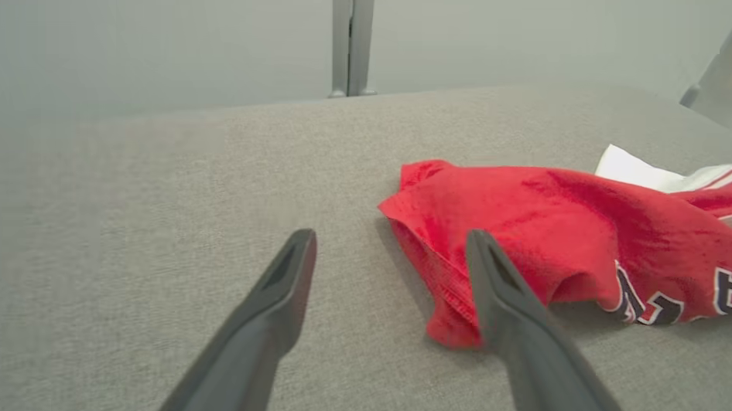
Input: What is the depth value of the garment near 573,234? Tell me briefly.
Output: Estimated at 20.2cm.
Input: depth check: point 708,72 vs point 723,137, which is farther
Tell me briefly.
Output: Point 708,72, it's more distant.
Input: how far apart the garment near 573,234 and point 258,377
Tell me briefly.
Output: ~18.9cm
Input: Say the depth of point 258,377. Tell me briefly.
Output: About 6.9cm.
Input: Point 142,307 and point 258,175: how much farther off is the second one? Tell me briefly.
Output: That's about 9.8cm.
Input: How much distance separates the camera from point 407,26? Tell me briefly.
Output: Around 72.0cm.
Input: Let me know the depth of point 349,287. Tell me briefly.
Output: Depth: 23.9cm.
